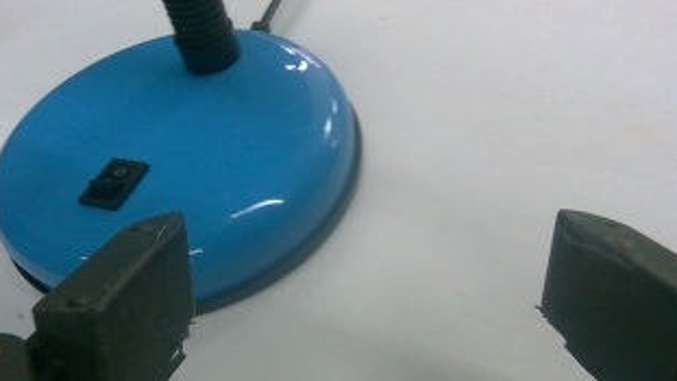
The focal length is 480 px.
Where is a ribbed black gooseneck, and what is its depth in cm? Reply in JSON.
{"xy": [197, 25], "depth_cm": 17.9}
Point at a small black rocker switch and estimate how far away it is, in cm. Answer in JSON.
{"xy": [112, 186], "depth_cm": 15.8}
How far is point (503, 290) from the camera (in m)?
0.148
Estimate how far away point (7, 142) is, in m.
0.182
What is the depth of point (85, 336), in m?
0.065
